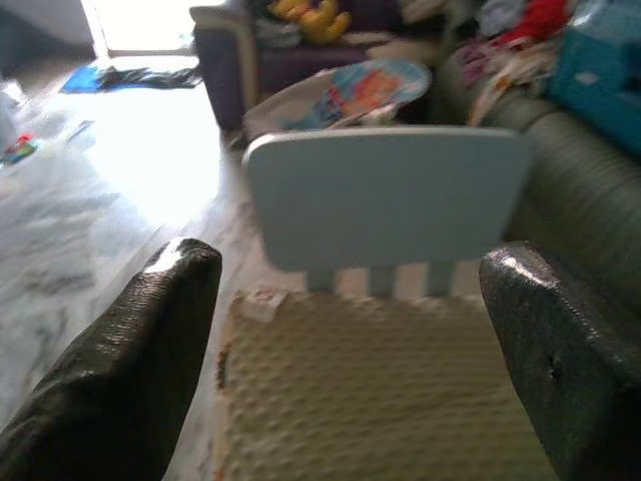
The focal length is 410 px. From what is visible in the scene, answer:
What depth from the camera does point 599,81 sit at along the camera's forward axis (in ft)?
3.11

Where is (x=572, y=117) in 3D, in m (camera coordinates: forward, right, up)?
(1.035, 0.630, 0.316)

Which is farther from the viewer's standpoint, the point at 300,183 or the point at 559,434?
the point at 300,183

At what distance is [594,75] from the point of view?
3.159 ft

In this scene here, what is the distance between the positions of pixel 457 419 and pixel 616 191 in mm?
685

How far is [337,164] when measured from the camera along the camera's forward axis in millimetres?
495

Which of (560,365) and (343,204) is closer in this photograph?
(560,365)

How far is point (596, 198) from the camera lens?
89.1 centimetres

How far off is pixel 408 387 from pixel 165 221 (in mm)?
1061

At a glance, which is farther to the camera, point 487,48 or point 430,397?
point 487,48

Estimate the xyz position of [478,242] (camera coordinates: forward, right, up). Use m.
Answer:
(0.589, 0.221, -0.001)

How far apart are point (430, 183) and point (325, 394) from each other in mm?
291

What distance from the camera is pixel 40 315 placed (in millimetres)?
1030

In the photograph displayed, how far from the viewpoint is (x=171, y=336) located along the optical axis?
0.07m

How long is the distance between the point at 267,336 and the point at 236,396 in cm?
8.0

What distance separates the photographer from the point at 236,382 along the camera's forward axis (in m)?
0.49

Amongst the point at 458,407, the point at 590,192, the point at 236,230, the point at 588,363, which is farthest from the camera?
the point at 236,230

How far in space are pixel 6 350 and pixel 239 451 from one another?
32.88 inches

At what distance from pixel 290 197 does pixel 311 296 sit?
0.15 m

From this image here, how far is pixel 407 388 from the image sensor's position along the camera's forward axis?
487 mm

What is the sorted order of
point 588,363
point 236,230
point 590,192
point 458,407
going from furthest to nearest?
point 236,230 > point 590,192 > point 458,407 > point 588,363

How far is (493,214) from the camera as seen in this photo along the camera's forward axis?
22.39 inches

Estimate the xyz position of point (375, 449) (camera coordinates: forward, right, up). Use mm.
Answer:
(436, 53, -223)
